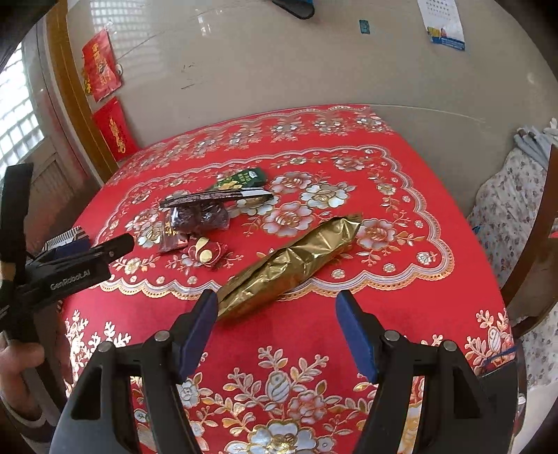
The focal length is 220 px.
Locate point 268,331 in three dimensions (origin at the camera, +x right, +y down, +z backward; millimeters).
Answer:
(-7, 81, -170)

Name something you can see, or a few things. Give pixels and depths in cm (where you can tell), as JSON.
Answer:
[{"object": "gold packet", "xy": [293, 262], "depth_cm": 18.6}, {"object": "wooden chair", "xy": [534, 251]}]

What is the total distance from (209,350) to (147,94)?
780 millimetres

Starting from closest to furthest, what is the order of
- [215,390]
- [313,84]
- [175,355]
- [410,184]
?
[175,355] → [215,390] → [410,184] → [313,84]

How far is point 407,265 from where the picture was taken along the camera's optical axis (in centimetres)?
18.2

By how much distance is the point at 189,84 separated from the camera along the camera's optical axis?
20.11 inches

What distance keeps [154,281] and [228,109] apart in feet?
1.893

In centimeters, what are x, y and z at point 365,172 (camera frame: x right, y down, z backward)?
(13.3, -9.5, -29.2)

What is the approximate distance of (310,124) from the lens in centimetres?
45.3

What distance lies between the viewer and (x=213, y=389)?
13.9cm

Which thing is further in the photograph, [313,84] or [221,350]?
[313,84]

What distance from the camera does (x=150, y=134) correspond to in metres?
0.629

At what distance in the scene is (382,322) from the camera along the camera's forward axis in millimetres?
153

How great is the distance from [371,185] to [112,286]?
1.280 feet

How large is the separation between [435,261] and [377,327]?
6.04 inches

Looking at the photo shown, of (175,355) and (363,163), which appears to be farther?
(363,163)

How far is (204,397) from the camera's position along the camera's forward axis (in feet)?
0.442

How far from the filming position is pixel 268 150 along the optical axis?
1.282ft
